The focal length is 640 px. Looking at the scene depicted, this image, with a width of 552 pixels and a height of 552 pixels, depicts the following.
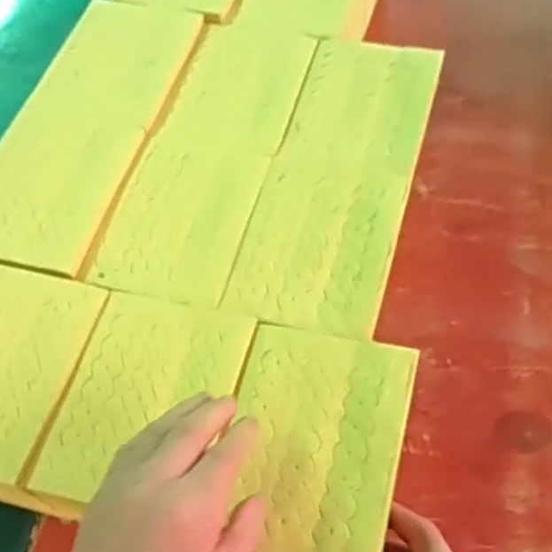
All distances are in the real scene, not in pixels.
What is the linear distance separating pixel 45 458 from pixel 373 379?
22.4 centimetres

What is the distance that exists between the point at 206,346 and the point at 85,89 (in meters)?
0.282

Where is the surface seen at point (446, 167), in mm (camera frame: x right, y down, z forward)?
(174, -106, 702)

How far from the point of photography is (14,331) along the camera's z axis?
451mm

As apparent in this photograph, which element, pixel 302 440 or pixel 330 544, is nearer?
pixel 330 544

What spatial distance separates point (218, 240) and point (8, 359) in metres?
0.180

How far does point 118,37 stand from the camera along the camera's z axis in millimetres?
637

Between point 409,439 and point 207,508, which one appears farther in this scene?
point 409,439

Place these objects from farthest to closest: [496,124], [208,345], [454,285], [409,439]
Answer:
[496,124], [454,285], [409,439], [208,345]

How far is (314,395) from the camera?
424mm

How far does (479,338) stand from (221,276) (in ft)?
0.816

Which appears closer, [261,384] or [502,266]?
[261,384]

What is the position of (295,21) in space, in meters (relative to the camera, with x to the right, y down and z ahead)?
(0.016, -0.236, 0.670)

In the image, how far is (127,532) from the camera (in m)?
0.292

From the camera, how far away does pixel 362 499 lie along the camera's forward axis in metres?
0.378

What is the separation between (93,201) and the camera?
52.8cm

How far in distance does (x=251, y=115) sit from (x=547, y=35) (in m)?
0.449

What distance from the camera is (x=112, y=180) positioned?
54.1cm

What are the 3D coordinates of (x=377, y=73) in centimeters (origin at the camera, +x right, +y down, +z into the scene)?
(9.0, -17.5, 62.2)

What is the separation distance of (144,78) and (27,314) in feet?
0.847

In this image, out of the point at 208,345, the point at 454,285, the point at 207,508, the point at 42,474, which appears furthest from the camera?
the point at 454,285

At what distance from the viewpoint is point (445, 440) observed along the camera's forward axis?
0.514 m

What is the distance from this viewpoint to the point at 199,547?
0.295 meters
